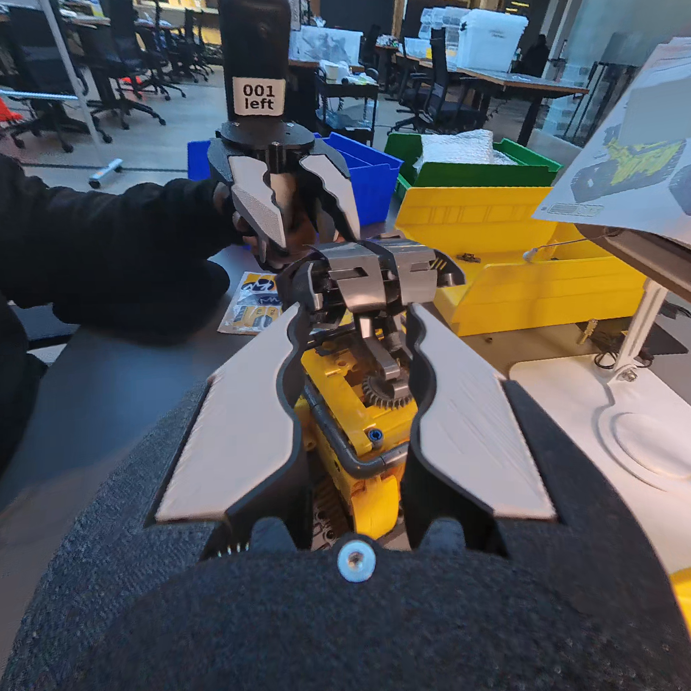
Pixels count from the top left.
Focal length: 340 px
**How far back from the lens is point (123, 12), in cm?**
~319.0cm

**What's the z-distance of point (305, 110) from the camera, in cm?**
~260.5cm

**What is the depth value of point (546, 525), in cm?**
~5.9cm

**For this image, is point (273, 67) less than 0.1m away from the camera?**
No

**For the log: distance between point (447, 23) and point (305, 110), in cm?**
~297.5cm

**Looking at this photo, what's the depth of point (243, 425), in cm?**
~8.1cm

